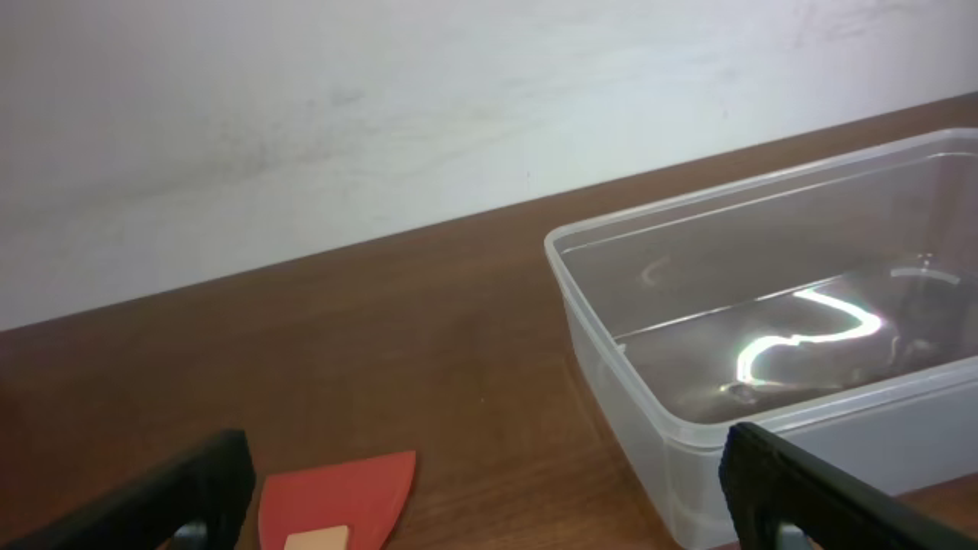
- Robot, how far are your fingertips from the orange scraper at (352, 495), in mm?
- 231 millimeters
